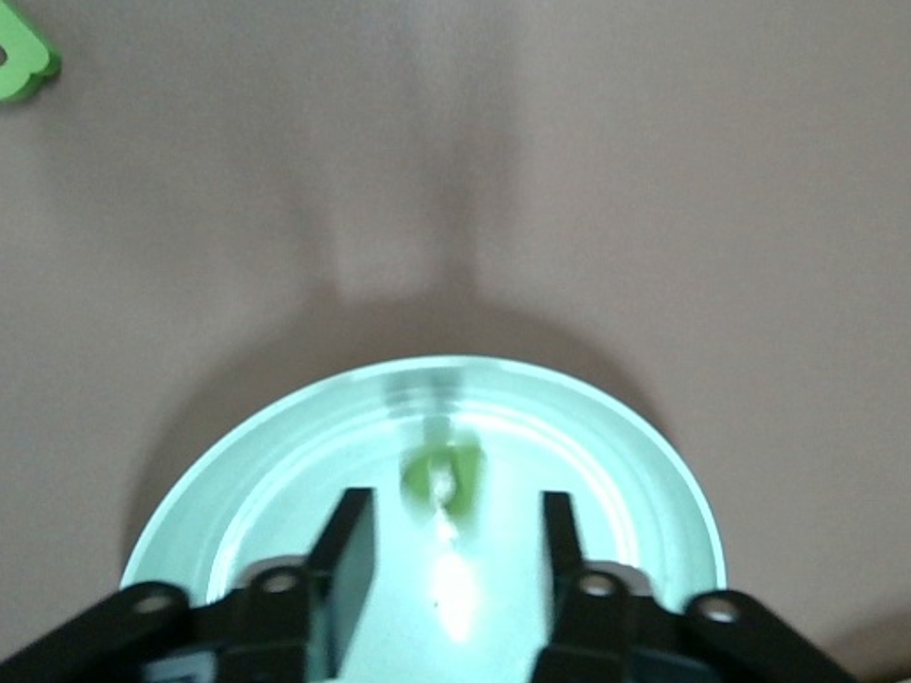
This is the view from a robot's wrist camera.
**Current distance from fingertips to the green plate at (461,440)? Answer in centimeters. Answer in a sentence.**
The green plate at (461,440) sits 6.9 cm from the gripper's fingertips.

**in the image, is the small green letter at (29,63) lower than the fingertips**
No.

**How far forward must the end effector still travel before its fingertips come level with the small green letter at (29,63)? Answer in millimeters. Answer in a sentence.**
The axial distance from the jaws to the small green letter at (29,63) is 30 mm.

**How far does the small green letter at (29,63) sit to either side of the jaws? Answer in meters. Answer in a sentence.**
Seen from the wrist camera, the small green letter at (29,63) is offset from the fingertips by 0.116 m left.

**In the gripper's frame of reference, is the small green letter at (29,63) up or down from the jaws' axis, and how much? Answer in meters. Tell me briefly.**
It's 0.121 m up.

